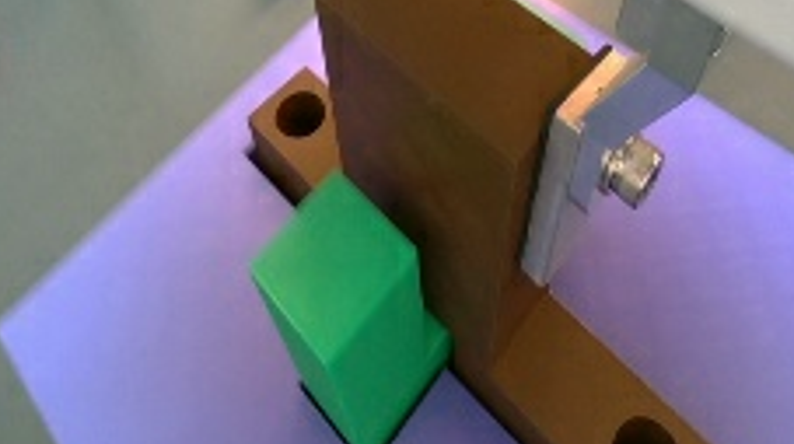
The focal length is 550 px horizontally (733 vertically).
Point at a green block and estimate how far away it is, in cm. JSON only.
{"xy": [341, 284], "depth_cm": 12.9}
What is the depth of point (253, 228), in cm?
20.7
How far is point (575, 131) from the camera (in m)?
0.11
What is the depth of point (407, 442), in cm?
16.9
